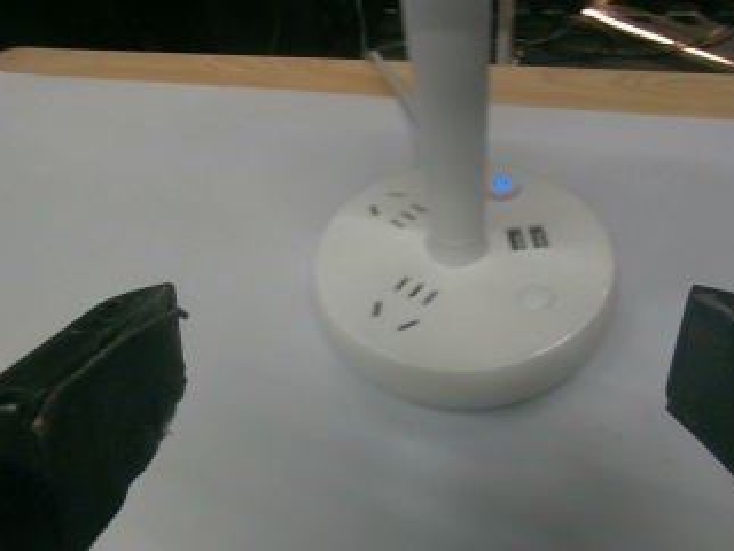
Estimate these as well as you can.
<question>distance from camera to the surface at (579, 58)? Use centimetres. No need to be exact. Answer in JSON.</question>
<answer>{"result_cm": 172}</answer>
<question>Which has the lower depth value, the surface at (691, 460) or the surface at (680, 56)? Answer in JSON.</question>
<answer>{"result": "surface at (691, 460)"}</answer>
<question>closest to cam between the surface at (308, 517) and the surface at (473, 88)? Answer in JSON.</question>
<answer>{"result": "surface at (473, 88)"}</answer>
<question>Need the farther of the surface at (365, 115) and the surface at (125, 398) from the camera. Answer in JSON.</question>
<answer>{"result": "surface at (365, 115)"}</answer>
